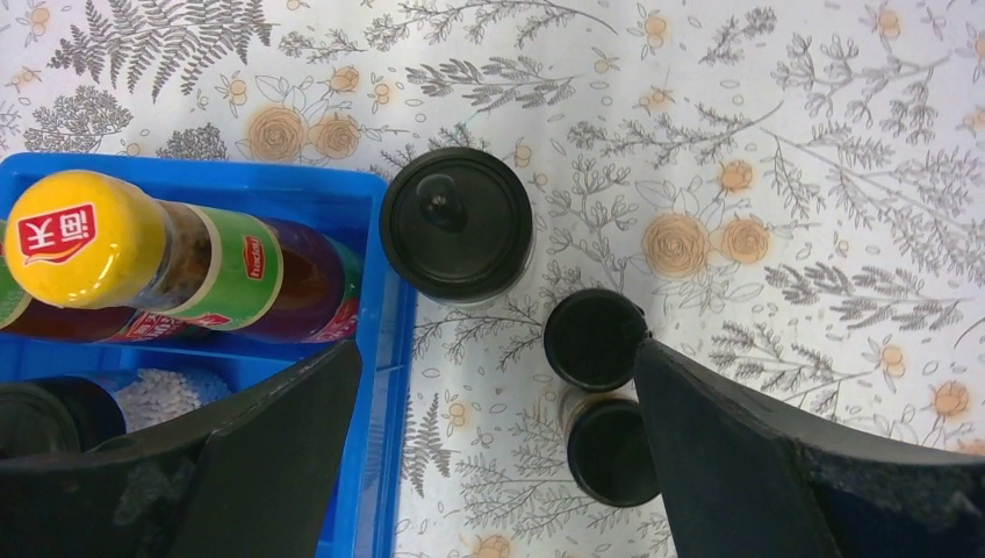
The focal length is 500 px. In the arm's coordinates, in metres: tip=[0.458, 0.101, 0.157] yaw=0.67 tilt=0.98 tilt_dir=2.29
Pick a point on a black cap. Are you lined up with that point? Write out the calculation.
Black cap: pixel (457, 214)
Spot straight below the gripper: (518, 341)
Gap right in the picture ≈ -0.013 m
Gap up in the picture ≈ 0.043 m
Picture right, in the arm's axes = (cos(yaw), sin(yaw)) = (cos(0.67), sin(0.67)) = (0.784, 0.621)
Picture up, in the arm's axes = (-sin(yaw), cos(yaw)) = (-0.621, 0.784)
Move = gap right × picture right + gap up × picture up = -0.013 × (0.784, 0.621) + 0.043 × (-0.621, 0.784) = (-0.037, 0.026) m
Target = tip + move = (0.458, 0.101) + (-0.037, 0.026) = (0.421, 0.127) m
Distance to move = √((-0.037)² + 0.026²) = 0.045 m
Lined up (within 0.02 m)? 0.045 ≥ 0.02, so no
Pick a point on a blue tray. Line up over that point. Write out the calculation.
Blue tray: pixel (323, 198)
Spot straight below the gripper: (518, 341)
Gap right in the picture ≈ -0.086 m
Gap up in the picture ≈ 0.068 m
Picture right, in the arm's axes = (cos(yaw), sin(yaw)) = (cos(0.67), sin(0.67)) = (0.784, 0.621)
Picture up, in the arm's axes = (-sin(yaw), cos(yaw)) = (-0.621, 0.784)
Move = gap right × picture right + gap up × picture up = -0.086 × (0.784, 0.621) + 0.068 × (-0.621, 0.784) = (-0.110, 0.000) m
Target = tip + move = (0.458, 0.101) + (-0.110, 0.000) = (0.348, 0.101) m
Distance to move = √((-0.110)² + 0.000²) = 0.110 m
Lined up to begin with (within 0.02 m)? 0.110 ≥ 0.02, so no
